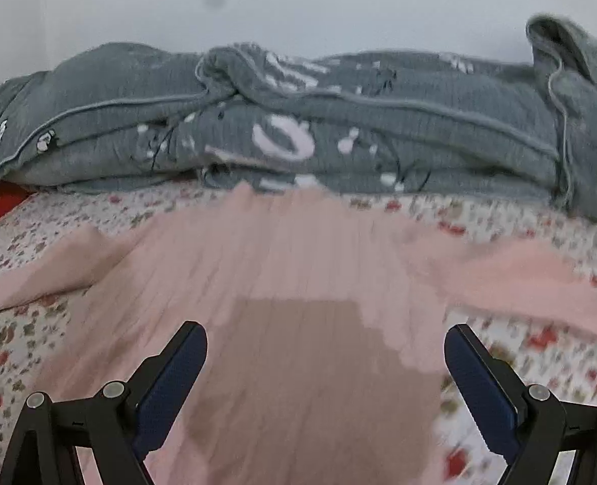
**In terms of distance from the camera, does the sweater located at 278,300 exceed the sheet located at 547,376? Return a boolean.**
True

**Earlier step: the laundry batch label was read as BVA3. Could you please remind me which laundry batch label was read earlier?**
It was BVA3.

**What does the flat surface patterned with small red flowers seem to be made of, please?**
It seems to be made of printed fabric, perhaps cotton.

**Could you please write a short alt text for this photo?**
A pale pink long-sleeved top lies spread out on a floral sheet, with a grey blanket behind it and two gripper fingers in front.

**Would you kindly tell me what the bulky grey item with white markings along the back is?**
It appears to be a thick blanket or quilt, folded or bunched up.

